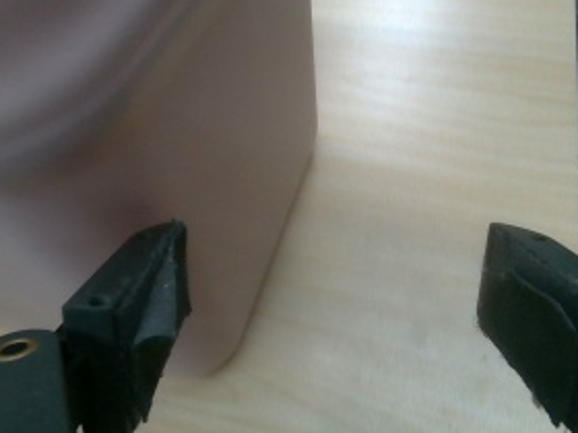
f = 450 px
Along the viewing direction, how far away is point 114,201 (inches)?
3.3in.
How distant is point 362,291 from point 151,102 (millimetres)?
121mm.
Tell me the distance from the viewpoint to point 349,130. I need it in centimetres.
23.9cm.
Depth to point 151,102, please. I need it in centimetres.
9.4cm.
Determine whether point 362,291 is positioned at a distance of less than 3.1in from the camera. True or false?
False.
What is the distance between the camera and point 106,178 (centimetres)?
9.4cm.
